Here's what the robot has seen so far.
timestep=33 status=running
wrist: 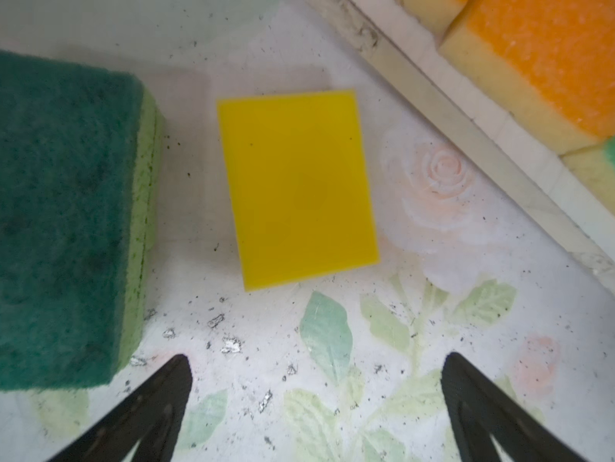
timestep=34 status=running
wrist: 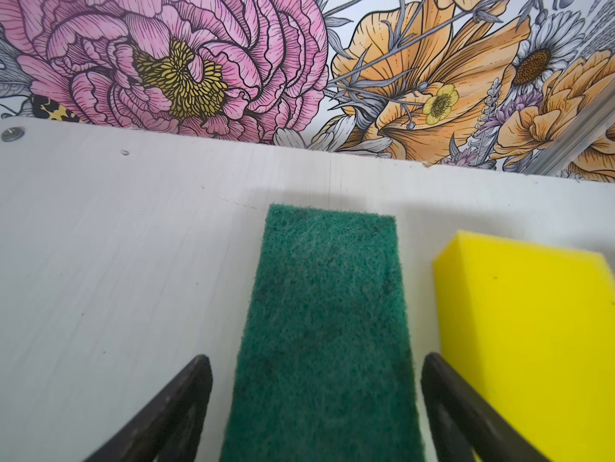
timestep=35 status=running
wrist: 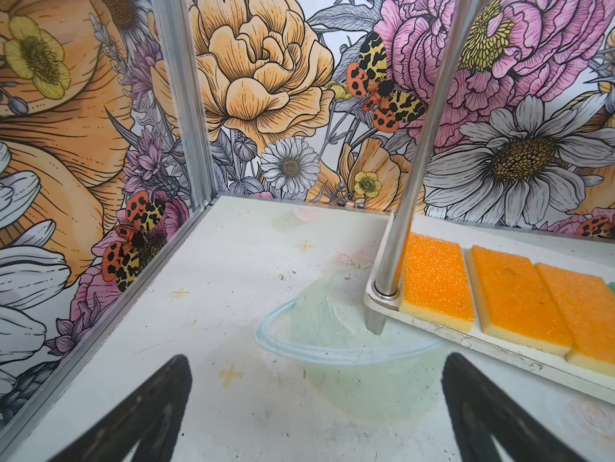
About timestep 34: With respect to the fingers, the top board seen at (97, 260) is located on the left.
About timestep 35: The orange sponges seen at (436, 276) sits 9.2 in from the gripper's fingertips.
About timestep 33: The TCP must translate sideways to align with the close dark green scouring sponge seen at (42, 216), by 4.0 in to the left.
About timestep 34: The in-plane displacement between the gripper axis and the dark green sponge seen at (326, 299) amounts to 0.2 in to the right and 0.4 in up.
